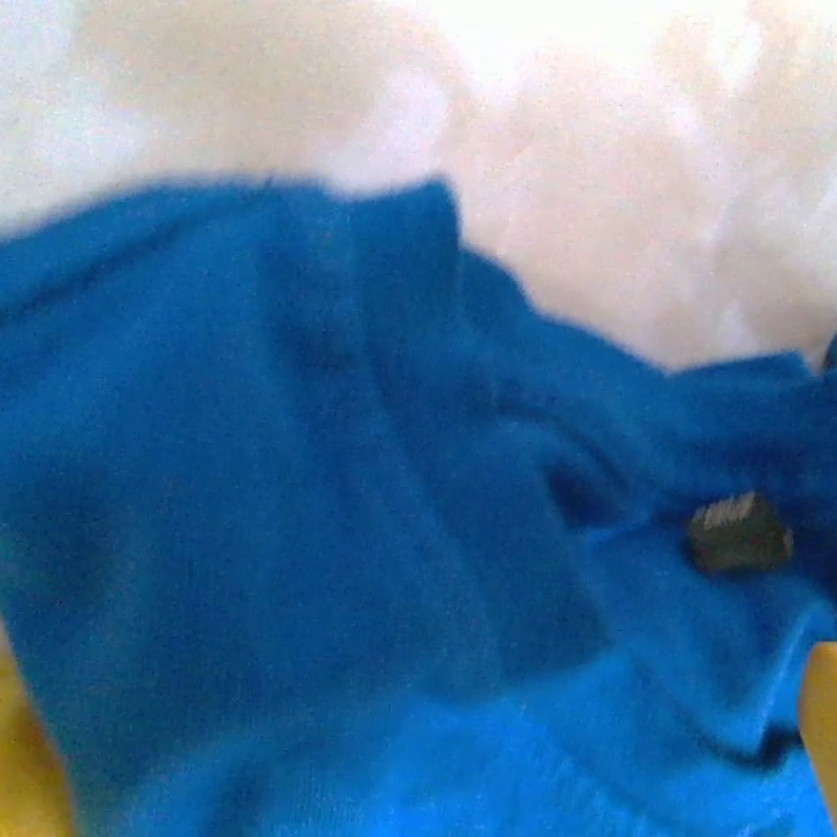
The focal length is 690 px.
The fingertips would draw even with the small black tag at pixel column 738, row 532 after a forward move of 0.03 meters.
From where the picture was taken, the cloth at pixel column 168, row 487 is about 0.08 meters away.
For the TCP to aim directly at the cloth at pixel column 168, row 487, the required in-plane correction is 0.03 meters to the left and 0.03 meters up.
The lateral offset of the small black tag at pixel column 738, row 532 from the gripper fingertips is 0.05 meters to the right.
